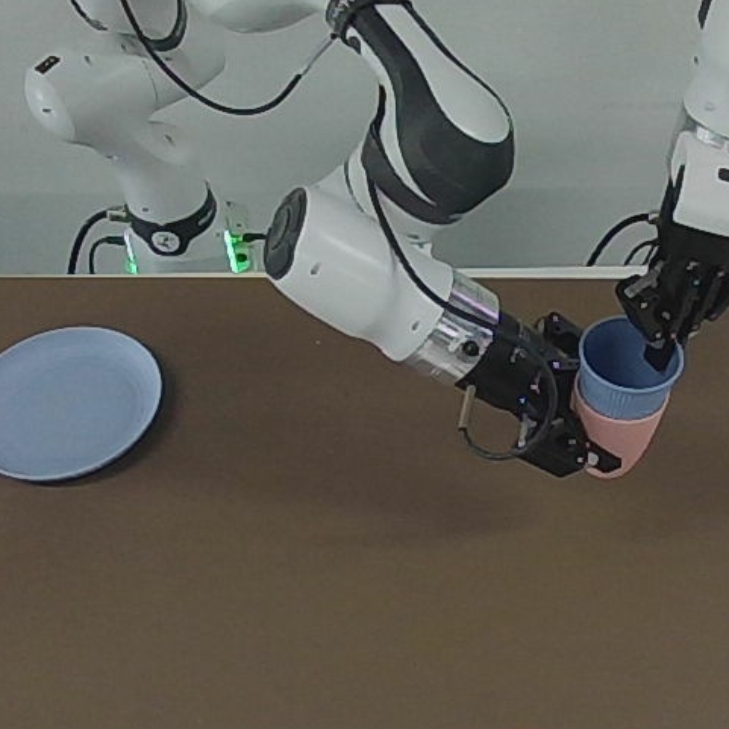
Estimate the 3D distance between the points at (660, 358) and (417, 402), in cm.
41.4
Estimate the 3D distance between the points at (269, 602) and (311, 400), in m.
0.268
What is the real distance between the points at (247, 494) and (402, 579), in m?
0.207
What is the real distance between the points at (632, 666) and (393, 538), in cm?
28.6
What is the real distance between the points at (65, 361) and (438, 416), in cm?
46.2
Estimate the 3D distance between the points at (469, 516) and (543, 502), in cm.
8.6
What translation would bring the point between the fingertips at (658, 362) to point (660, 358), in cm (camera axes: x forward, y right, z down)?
-2.0, -0.3, -0.2
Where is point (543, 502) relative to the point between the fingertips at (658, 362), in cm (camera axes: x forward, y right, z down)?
24.8, -7.8, 13.1
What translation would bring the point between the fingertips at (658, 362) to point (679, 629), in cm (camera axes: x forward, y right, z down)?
16.0, 5.5, 25.8
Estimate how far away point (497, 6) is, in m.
1.595
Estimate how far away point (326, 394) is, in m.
1.129
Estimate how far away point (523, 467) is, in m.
1.073
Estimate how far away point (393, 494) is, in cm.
104.4
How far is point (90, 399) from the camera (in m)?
1.104
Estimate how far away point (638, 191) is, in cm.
193.1
